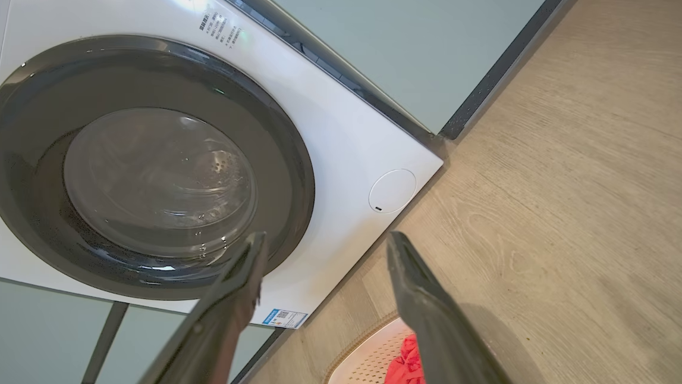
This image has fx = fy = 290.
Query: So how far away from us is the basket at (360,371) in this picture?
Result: 53 cm
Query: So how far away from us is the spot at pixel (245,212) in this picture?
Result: 56 cm
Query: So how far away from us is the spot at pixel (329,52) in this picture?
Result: 47 cm
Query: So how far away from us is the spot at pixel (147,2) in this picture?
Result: 35 cm
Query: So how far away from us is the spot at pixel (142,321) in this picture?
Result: 64 cm
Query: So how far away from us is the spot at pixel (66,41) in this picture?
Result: 34 cm
